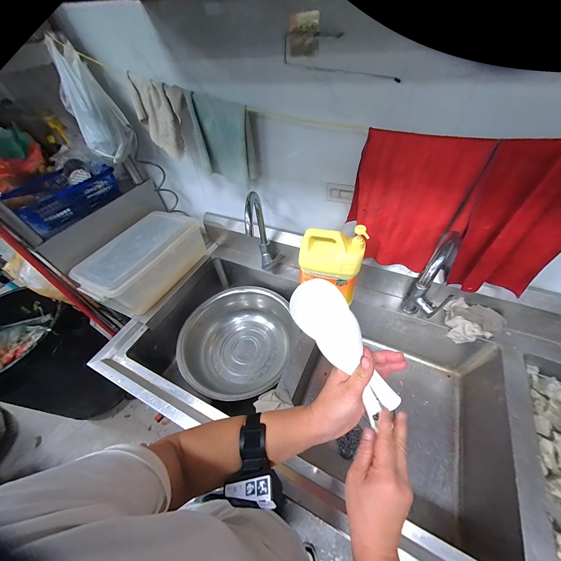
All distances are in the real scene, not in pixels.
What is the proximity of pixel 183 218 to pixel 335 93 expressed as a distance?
730mm

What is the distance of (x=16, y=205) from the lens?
76.3 centimetres

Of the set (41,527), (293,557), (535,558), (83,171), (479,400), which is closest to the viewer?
(41,527)

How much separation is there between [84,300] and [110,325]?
168 mm

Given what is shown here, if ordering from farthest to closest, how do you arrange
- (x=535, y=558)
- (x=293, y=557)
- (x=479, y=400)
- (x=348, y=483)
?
(x=479, y=400), (x=535, y=558), (x=293, y=557), (x=348, y=483)

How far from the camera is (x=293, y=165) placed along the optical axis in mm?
726

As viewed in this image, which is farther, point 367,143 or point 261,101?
point 261,101

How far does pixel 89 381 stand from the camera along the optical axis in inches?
47.38

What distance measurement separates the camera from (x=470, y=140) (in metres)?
0.46

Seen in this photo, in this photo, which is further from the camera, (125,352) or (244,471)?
(125,352)

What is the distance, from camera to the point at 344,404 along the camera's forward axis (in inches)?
11.92

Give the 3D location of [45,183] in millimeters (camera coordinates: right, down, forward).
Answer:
(-974, -403, 977)

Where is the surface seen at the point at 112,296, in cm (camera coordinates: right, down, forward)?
(-54.3, 5.2, 76.1)

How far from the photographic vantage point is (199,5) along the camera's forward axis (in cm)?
61.8

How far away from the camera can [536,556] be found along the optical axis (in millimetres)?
449

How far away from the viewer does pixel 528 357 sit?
71.4 centimetres

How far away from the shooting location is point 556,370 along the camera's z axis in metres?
0.69

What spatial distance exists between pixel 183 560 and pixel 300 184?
799 mm

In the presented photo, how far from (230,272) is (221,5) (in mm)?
861

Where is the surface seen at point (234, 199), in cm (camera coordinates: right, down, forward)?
(-19.5, -34.6, 100.8)

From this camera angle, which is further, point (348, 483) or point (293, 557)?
point (293, 557)

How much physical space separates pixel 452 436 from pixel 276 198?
39.22 inches

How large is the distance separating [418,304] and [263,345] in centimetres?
61.6
